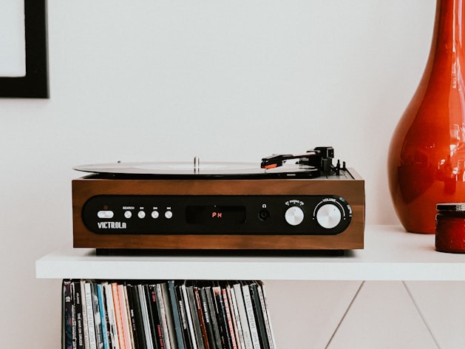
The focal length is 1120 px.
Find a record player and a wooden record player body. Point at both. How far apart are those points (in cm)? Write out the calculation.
Record player: at (220, 206), depth ≈ 134.0 cm
Wooden record player body: at (220, 189), depth ≈ 133.4 cm
Offset in the image plane ≈ 2.0 cm
Depth offset = 134.0 - 133.4 = 0.6 cm
Distance = √(offset in the image plane² + depth offset²) = √(2.0² + 0.6²) = 2.1 cm
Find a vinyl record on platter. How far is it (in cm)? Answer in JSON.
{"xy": [198, 170], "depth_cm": 138.5}
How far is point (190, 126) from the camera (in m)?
1.73
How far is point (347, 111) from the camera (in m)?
1.72
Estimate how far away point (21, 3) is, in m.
1.70
